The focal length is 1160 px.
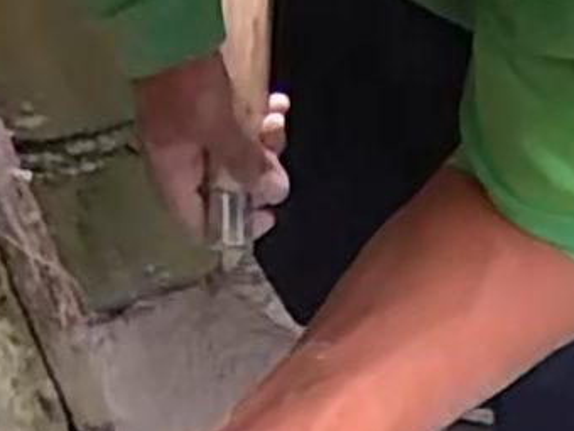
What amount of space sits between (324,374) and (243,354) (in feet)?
1.168

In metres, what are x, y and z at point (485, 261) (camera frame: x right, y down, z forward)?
(0.069, 0.016, 0.401)

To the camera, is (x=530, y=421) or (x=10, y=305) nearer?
(x=530, y=421)

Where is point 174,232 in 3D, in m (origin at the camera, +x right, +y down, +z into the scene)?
(-0.110, 0.018, 1.193)

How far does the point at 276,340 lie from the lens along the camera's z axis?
721 mm

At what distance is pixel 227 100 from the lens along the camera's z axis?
25.71 inches

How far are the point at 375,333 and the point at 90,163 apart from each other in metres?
0.856

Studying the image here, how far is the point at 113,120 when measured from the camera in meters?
1.189

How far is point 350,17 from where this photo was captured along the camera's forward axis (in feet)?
2.262

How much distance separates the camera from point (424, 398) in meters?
0.381

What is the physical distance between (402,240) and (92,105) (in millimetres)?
789

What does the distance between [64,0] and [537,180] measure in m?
0.789

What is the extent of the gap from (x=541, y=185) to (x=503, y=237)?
4.5 cm

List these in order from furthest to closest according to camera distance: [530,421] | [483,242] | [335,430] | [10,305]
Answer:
[10,305], [530,421], [483,242], [335,430]

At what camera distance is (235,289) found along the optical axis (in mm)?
727

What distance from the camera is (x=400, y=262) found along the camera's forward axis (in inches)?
15.96

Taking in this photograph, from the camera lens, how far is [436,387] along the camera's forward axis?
1.260ft

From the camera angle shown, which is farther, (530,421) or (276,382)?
(530,421)

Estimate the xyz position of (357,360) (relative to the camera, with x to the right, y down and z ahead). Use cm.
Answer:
(2.2, 4.6, 37.0)

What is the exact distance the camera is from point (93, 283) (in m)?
1.186

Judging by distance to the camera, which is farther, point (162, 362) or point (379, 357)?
point (162, 362)

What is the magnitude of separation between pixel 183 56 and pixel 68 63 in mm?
494

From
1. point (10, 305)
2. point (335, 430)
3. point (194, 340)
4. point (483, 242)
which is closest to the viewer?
point (335, 430)
